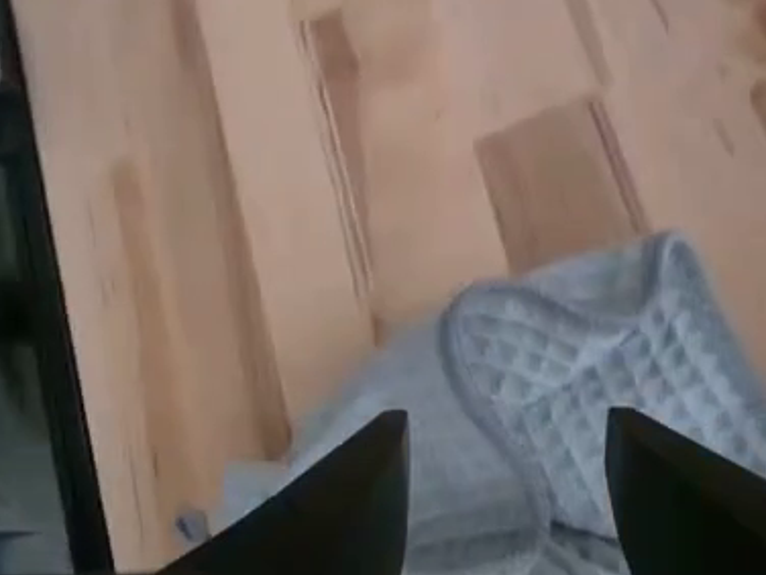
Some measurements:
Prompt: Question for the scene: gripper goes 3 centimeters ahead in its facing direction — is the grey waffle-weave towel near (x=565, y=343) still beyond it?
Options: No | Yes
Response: Yes

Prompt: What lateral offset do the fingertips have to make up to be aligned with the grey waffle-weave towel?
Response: Right 2.0 centimeters.

